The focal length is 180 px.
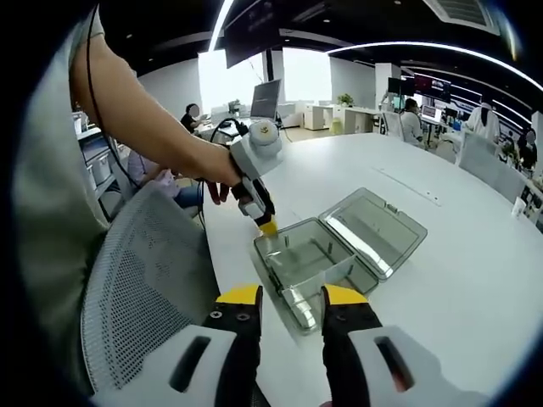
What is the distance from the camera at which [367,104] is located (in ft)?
14.716

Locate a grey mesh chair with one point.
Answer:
[143, 297]

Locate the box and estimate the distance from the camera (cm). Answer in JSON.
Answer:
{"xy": [310, 259], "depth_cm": 29.3}

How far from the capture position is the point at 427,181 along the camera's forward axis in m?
0.504

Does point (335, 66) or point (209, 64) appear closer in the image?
point (209, 64)

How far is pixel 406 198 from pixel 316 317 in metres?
0.407

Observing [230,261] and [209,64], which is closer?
[230,261]

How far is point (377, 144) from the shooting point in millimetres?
869

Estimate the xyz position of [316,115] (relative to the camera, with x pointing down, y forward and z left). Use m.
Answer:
(-2.299, 4.099, -0.782)

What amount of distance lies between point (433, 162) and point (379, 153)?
332mm

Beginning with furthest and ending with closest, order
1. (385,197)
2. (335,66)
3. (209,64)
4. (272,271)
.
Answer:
(335,66) → (209,64) → (385,197) → (272,271)

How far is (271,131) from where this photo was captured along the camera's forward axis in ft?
0.734

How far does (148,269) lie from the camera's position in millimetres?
177

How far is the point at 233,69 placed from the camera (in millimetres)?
2841

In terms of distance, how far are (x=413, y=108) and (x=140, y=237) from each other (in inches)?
100.97

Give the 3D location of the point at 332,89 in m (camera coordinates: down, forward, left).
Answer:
(-3.184, 4.012, -1.278)

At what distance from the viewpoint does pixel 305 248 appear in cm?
31.5

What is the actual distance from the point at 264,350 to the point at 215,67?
427.9cm

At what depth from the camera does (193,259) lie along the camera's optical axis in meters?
0.281
